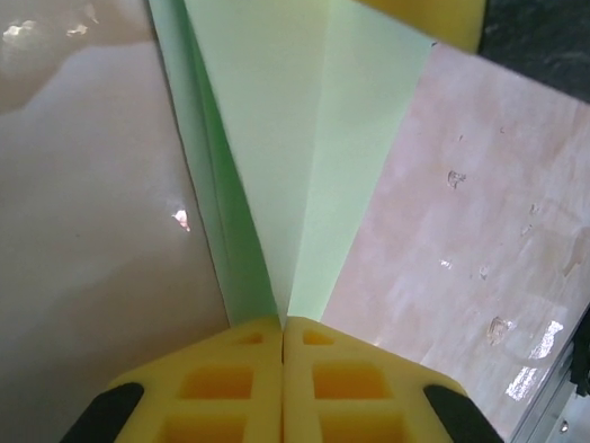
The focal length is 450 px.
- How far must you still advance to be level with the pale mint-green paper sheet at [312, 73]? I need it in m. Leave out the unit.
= 0.023
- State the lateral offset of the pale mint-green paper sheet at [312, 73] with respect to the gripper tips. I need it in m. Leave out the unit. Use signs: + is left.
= -0.006
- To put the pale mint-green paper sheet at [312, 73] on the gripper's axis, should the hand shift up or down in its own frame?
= up
